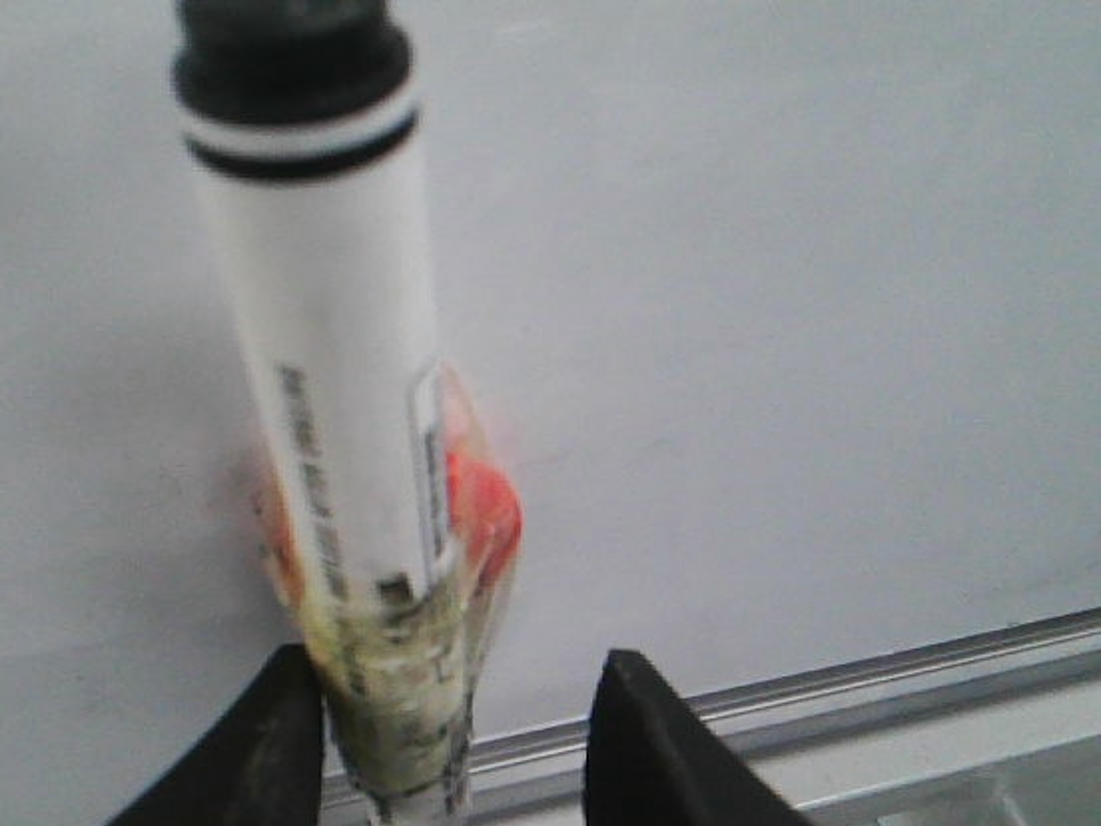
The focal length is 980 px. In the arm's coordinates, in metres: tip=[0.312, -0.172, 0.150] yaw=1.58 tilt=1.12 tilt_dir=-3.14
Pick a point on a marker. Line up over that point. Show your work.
Marker: pixel (296, 90)
Where the gripper would land: (460, 718)
Offset right in the image ≈ -0.013 m
Offset up in the image ≈ 0.000 m
Image right, in the arm's axes = (cos(yaw), sin(yaw)) = (cos(1.58), sin(1.58)) = (-0.009, 1.000)
Image up, in the arm's axes = (-sin(yaw), cos(yaw)) = (-1.000, -0.009)
Move = offset right × image right + offset up × image up = -0.013 × (-0.009, 1.000) + 0.000 × (-1.000, -0.009) = (0.000, -0.013) m
Target = tip + move = (0.312, -0.172) + (0.000, -0.013) = (0.312, -0.185) m
Length of the move = √(0.000² + (-0.013)²) = 0.013 m
Lined up before moving (within 0.02 m)? 0.013 < 0.02, so yes
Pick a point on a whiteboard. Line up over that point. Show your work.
Whiteboard: pixel (770, 250)
Where the gripper would land: (460, 718)
Offset right in the image ≈ 0.033 m
Offset up in the image ≈ 0.037 m
Image right, in the arm's axes = (cos(yaw), sin(yaw)) = (cos(1.58), sin(1.58)) = (-0.009, 1.000)
Image up, in the arm's axes = (-sin(yaw), cos(yaw)) = (-1.000, -0.009)
Move = offset right × image right + offset up × image up = 0.033 × (-0.009, 1.000) + 0.037 × (-1.000, -0.009) = (-0.037, 0.033) m
Target = tip + move = (0.312, -0.172) + (-0.037, 0.033) = (0.275, -0.139) m
Length of the move = √((-0.037)² + 0.033²) = 0.050 m
Lined up before moving (within 0.02 m)? 0.050 ≥ 0.02, so no
